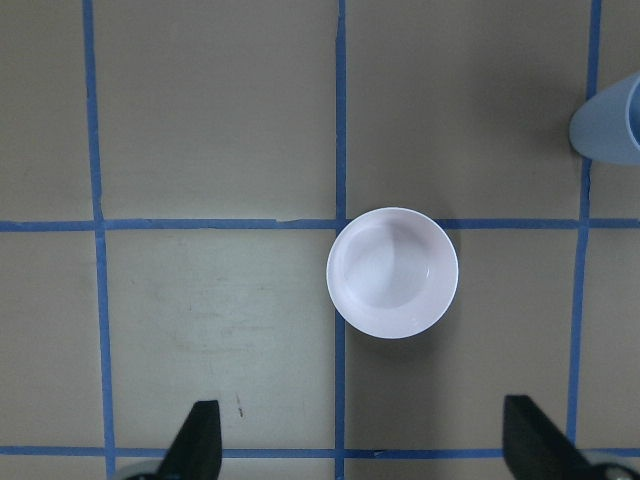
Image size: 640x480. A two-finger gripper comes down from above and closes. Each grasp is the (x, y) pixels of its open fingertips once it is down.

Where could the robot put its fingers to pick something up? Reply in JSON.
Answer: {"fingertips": [[400, 267], [470, 289]]}

